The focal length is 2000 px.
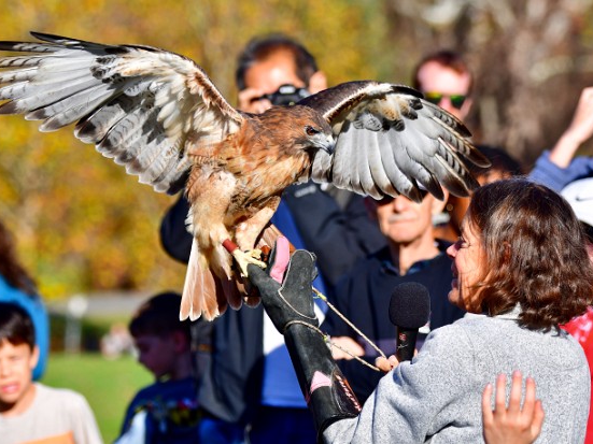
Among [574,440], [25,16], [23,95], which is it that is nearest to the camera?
[574,440]

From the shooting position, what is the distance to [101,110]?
9370 millimetres

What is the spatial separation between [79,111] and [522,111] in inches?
1519

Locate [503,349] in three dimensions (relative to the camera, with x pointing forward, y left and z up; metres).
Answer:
(5.37, -0.55, -0.34)

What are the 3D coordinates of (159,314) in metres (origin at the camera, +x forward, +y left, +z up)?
(11.80, 0.81, -0.55)

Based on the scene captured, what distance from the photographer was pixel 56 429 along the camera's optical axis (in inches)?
405

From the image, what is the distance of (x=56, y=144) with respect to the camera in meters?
43.2

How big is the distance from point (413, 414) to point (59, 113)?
13.5 feet

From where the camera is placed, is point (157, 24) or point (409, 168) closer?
point (409, 168)

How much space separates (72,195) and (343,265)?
37.4 metres

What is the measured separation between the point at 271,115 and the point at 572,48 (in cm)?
4377

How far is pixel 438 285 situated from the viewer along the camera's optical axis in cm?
865

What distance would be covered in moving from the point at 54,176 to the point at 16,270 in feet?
110

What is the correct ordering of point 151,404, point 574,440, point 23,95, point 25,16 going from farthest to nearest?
point 25,16
point 151,404
point 23,95
point 574,440

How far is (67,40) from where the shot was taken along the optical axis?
8.64 metres

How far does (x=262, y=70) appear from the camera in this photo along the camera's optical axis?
1147cm

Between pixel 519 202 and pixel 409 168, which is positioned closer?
pixel 519 202

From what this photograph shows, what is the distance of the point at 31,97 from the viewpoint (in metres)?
8.98

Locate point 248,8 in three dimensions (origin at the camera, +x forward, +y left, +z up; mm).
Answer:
(45557, 1103, 4878)

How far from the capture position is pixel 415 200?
9.61 meters

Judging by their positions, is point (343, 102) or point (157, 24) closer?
point (343, 102)

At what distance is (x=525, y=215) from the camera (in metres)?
5.68

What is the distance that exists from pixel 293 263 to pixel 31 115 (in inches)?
117
